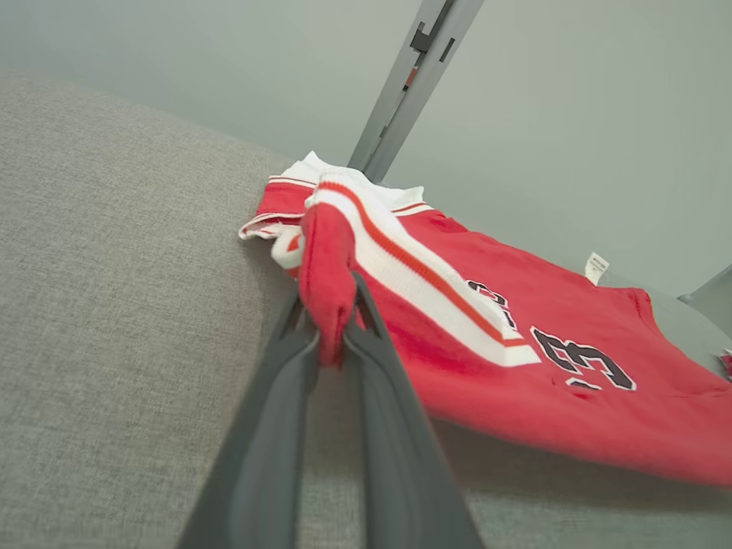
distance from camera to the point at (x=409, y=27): 54 cm
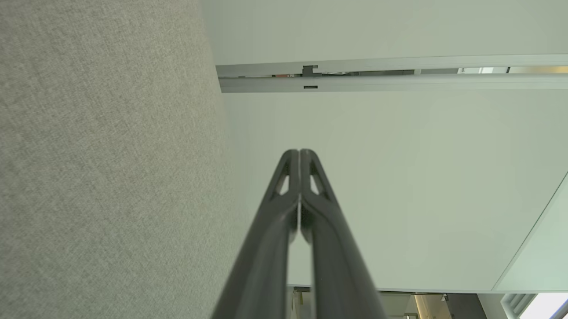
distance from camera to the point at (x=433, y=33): 59 cm
